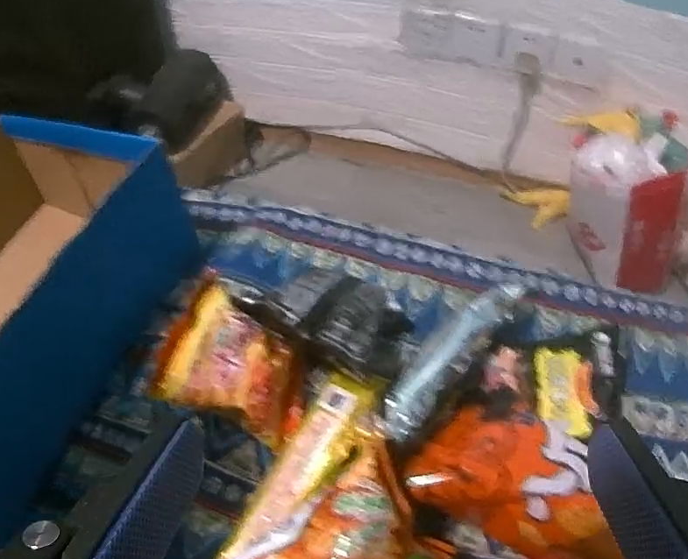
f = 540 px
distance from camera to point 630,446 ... 0.090m
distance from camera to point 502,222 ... 0.942m
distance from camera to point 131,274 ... 0.361m
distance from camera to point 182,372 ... 0.286m
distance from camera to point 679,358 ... 0.329m
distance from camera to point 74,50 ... 0.815m
